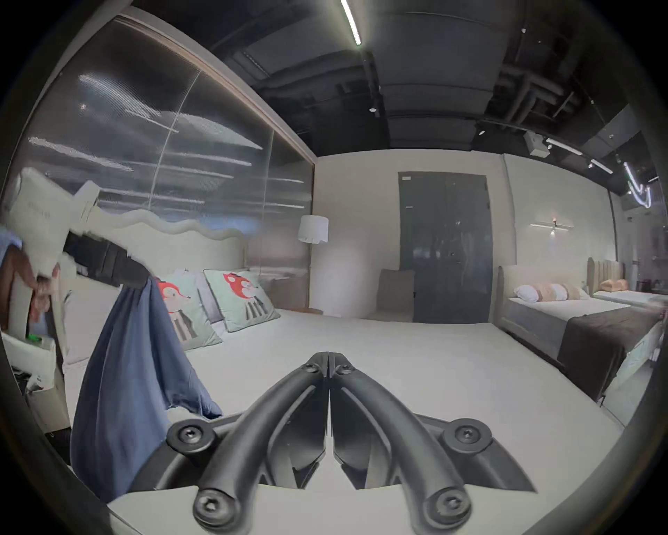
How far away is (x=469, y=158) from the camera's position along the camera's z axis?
2332mm

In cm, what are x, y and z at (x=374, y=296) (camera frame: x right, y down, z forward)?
(58.9, 40.9, 280.1)

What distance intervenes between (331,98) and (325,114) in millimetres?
455

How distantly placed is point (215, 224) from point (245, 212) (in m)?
0.426

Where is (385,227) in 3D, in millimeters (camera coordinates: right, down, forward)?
(754, -590, 2773)

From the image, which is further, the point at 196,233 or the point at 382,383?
the point at 196,233

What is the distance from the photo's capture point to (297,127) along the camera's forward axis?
3.272 metres

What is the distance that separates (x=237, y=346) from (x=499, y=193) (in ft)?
11.900

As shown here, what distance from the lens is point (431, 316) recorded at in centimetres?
257.7

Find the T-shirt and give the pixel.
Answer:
(134, 362)

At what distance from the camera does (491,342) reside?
734 mm

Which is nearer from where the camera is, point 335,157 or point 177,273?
point 177,273

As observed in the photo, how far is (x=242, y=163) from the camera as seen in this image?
5.317 feet

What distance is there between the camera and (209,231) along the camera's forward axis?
50.96 inches

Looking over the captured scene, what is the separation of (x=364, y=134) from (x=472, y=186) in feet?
6.476

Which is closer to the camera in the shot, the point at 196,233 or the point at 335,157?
the point at 196,233

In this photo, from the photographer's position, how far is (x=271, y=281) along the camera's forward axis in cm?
216.4

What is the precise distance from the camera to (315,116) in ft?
10.184
